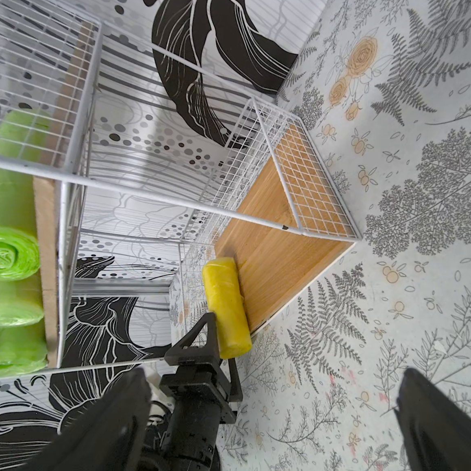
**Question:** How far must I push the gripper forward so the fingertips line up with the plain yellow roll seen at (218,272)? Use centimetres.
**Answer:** 29.0cm.

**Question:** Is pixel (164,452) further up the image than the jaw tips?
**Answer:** No.

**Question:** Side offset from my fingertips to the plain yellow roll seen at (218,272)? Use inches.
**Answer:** 3.5in to the left.

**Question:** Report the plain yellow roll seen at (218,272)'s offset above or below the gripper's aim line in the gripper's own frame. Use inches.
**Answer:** 6.4in down.

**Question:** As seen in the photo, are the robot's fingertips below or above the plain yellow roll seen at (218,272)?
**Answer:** Below.

